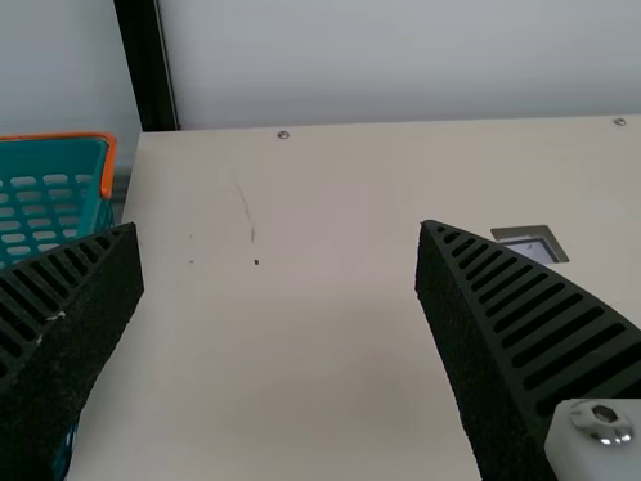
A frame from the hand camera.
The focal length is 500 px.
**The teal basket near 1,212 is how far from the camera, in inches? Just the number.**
20.1

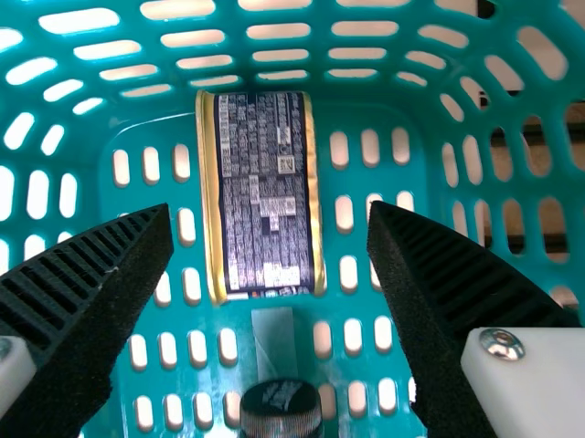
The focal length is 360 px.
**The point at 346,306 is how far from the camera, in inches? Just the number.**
8.3

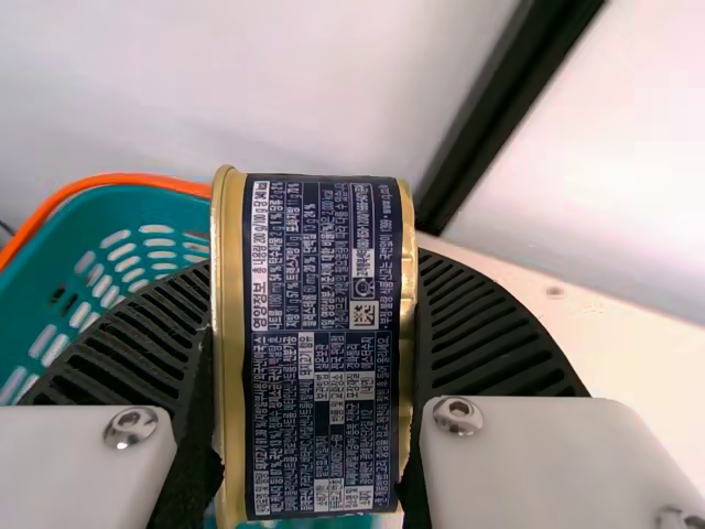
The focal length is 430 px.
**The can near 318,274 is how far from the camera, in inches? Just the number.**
4.0

